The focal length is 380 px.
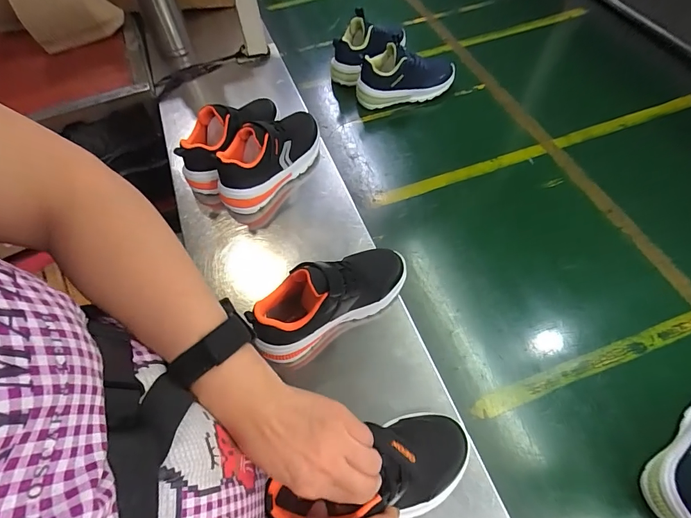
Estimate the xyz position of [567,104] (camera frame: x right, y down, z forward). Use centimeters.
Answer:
(66.3, -46.1, 114.8)

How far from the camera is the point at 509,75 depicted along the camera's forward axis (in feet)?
3.802

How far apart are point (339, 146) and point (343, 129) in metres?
0.059

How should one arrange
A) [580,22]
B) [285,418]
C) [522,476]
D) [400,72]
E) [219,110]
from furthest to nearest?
[580,22] > [400,72] > [219,110] > [522,476] > [285,418]

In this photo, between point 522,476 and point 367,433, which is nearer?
point 367,433

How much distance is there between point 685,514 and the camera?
1.211 ft

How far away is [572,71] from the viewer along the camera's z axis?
1.077 metres

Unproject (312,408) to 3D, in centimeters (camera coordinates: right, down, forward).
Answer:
(-2.5, 11.4, 29.4)

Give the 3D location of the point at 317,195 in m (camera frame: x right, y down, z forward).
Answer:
(-0.045, -0.104, 0.626)

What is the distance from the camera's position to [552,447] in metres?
0.444

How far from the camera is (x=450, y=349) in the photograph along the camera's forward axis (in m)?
0.511

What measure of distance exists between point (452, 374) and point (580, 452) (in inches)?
6.32

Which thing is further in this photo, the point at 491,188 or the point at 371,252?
the point at 491,188

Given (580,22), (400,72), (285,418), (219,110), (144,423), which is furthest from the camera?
(580,22)

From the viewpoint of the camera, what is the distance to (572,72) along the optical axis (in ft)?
3.536

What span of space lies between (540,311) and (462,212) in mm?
192

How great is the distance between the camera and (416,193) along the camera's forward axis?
652 mm

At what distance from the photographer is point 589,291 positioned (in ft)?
1.839

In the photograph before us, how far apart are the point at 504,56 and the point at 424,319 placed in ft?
3.109

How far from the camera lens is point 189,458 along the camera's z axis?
0.797 ft

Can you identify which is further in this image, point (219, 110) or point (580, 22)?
point (580, 22)

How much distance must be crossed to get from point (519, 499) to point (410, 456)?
0.205m

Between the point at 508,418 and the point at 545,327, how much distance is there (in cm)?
16.1
